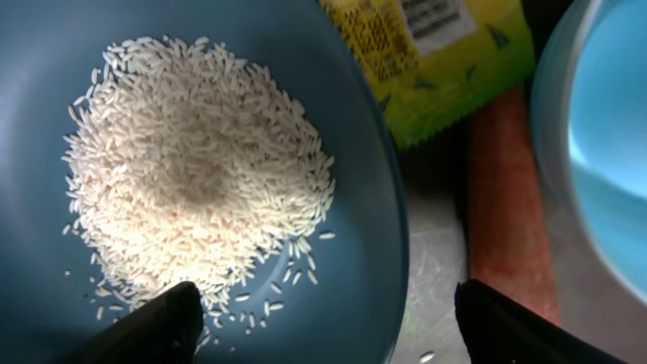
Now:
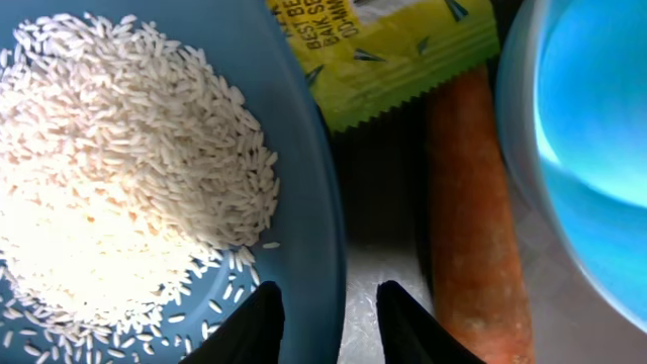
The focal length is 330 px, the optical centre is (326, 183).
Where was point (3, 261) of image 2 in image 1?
[95, 248]
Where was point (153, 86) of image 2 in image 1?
[224, 99]
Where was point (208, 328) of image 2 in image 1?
[270, 306]
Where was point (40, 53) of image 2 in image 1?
[125, 71]
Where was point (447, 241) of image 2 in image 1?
[485, 234]
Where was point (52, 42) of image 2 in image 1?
[135, 62]
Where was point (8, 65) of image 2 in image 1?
[98, 82]
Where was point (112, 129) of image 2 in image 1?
[192, 138]
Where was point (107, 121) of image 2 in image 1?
[187, 131]
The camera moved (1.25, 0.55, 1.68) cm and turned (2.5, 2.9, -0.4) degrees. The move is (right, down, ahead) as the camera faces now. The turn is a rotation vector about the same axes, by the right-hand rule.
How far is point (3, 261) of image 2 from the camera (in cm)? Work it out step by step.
Same point in image 1: (95, 248)
Lens distortion: small
Without the rotation = (95, 248) rotated by (-2.5, -2.9, 0.4) degrees = (66, 264)
Disparity in x = 66 - 3 = 63 px
Pixels from centre = 66 - 326 = -260 px
Depth = (focal length * move right - pixels from centre * move ahead) / disparity = (330 * 1.25 - (-260) * 1.68) / 63 = (412.5 - (-436.8)) / 63 = 849.3 / 63 = 13.5 cm
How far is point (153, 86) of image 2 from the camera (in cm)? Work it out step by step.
Same point in image 1: (224, 99)
Lens distortion: small
Without the rotation = (224, 99) rotated by (-2.5, -2.9, 0.4) degrees = (207, 112)
Disparity in x = 207 - 153 = 54 px
Pixels from centre = 207 - 326 = -119 px
Depth = (focal length * move right - pixels from centre * move ahead) / disparity = (330 * 1.25 - (-119) * 1.68) / 54 = (412.5 - (-199.92)) / 54 = 612.42 / 54 = 11.3 cm
